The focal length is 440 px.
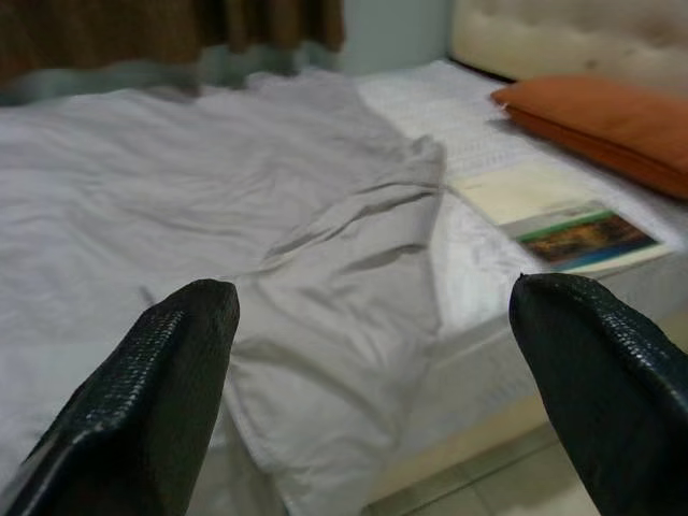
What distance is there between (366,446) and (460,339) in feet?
0.59

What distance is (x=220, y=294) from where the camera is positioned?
0.09 metres

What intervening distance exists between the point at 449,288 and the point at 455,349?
7.7cm

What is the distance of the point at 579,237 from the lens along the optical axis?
0.64m

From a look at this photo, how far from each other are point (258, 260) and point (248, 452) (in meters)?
0.21

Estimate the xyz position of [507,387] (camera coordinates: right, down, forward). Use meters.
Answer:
(0.233, 0.188, 0.629)

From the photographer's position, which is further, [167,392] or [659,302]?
[659,302]

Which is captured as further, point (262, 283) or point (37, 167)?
point (37, 167)

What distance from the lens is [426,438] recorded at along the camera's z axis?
0.59 meters

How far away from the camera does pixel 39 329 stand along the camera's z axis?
476 mm

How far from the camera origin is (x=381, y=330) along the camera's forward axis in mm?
457

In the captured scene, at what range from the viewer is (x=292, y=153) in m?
0.85

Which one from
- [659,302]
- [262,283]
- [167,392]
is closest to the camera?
[167,392]

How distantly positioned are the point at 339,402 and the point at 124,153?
0.70 metres

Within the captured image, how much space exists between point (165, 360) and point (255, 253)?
1.722 feet

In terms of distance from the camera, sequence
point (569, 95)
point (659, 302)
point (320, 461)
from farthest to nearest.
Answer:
point (569, 95), point (659, 302), point (320, 461)

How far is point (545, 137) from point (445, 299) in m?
0.52

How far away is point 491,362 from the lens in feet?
1.89

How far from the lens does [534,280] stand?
0.09 m

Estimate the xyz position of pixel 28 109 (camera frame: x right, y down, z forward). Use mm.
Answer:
(-714, -334, 963)

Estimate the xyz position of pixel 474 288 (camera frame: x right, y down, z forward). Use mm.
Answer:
(164, 40, 561)

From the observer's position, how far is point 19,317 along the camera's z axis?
1.609 feet

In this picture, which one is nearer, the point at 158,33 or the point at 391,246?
the point at 391,246
